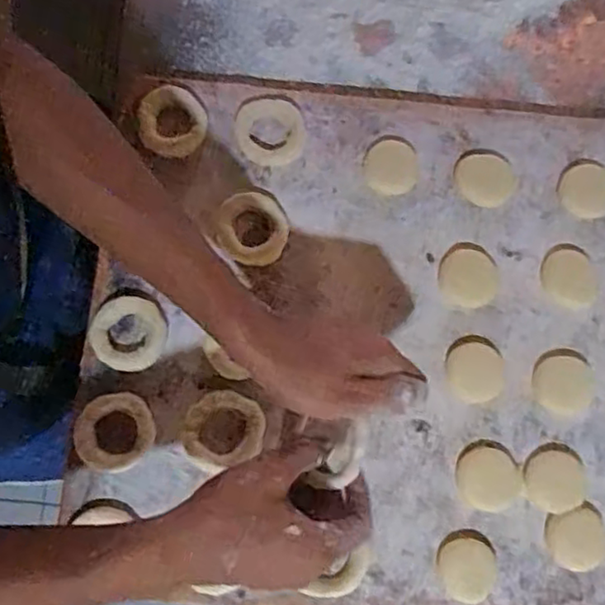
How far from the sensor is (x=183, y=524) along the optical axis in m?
0.368

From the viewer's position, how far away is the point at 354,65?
1.916 feet

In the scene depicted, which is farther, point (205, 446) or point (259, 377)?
point (205, 446)

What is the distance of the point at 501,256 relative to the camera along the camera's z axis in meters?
0.540

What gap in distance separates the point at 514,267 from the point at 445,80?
0.182m

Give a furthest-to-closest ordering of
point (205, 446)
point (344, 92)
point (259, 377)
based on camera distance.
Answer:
point (344, 92) > point (205, 446) > point (259, 377)

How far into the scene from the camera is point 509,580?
1.664 feet

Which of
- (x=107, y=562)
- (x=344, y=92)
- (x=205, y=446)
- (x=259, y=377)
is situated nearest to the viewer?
(x=107, y=562)

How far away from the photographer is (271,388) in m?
0.401

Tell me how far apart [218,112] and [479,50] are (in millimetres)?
247

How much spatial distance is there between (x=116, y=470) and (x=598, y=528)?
1.216ft

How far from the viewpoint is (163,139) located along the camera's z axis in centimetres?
52.9

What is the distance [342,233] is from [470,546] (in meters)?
0.259

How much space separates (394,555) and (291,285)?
0.726ft

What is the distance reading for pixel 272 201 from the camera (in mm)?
532

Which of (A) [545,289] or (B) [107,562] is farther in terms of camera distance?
(A) [545,289]

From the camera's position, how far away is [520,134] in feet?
1.823

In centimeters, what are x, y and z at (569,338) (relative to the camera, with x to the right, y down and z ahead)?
(21.5, 2.9, 53.5)

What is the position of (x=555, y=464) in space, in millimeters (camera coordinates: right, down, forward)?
(196, 125, 517)

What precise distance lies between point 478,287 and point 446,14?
0.260m

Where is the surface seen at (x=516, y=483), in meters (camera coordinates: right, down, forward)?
(0.164, 0.139, 0.514)

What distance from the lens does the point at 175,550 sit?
365mm

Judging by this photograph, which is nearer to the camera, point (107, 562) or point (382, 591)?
point (107, 562)
